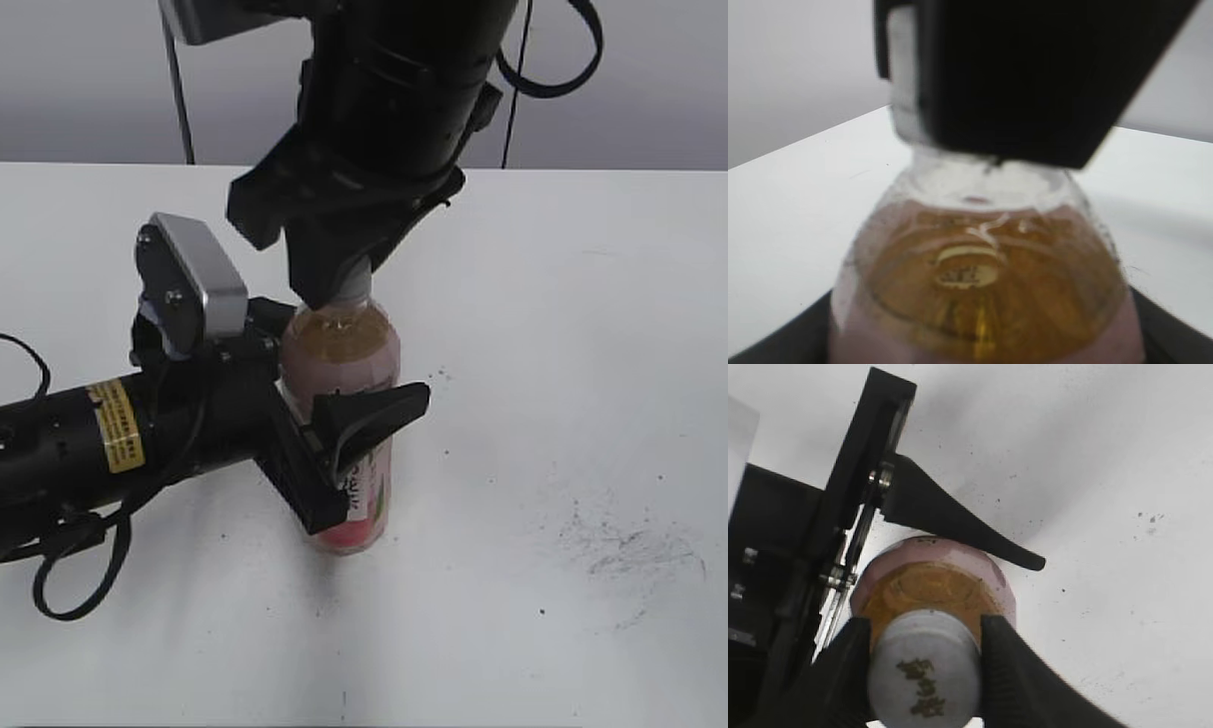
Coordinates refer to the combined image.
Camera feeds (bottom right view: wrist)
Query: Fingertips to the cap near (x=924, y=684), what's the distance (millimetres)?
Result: 15 mm
